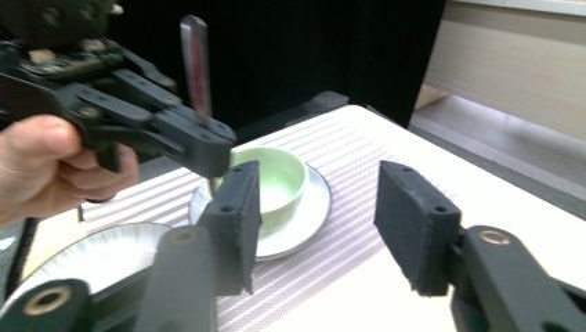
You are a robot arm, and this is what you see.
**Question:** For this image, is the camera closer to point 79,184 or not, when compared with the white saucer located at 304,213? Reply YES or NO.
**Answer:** YES

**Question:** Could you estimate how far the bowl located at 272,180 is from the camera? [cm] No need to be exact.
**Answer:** 41 centimetres, roughly.

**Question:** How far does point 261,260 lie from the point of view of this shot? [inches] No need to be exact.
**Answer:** 14 inches.

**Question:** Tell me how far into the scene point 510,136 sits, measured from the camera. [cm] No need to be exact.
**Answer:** I'd say 166 centimetres.

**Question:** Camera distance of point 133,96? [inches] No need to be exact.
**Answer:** 7 inches.

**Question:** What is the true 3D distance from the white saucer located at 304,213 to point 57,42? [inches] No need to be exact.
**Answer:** Roughly 12 inches.

